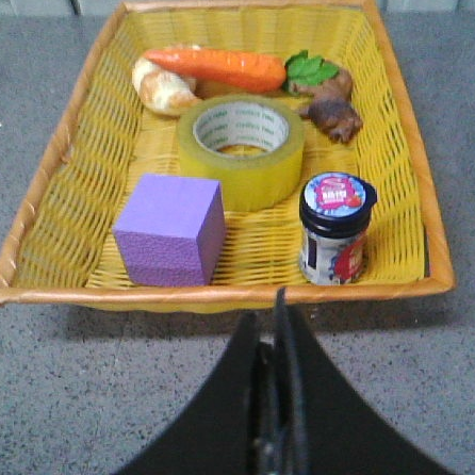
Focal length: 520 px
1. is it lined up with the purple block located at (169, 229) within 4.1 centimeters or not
No.
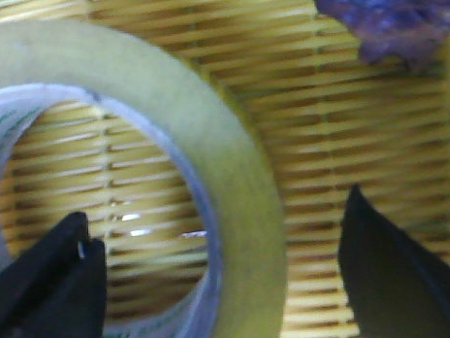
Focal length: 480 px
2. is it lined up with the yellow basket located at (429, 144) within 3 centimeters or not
No.
